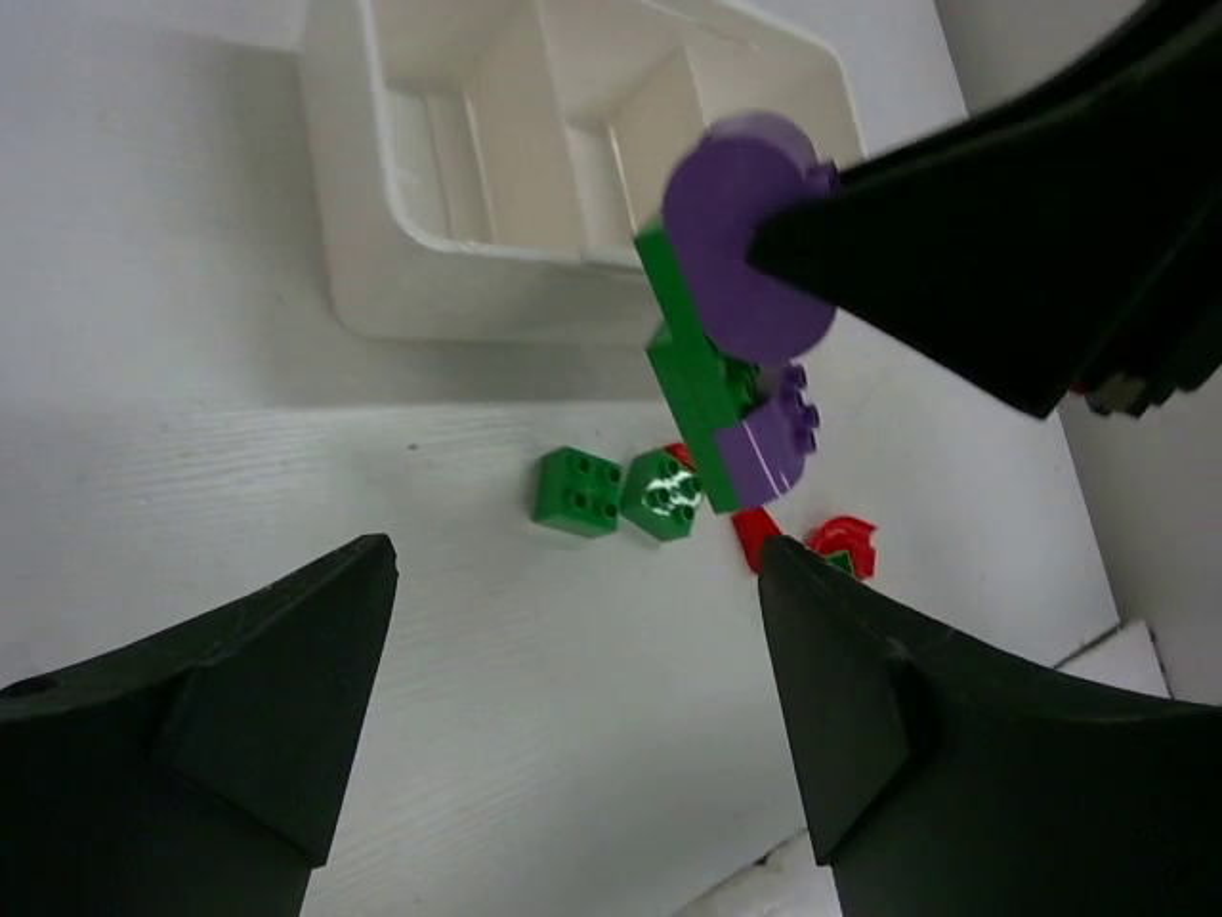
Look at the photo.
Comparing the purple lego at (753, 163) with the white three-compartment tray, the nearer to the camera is the purple lego.
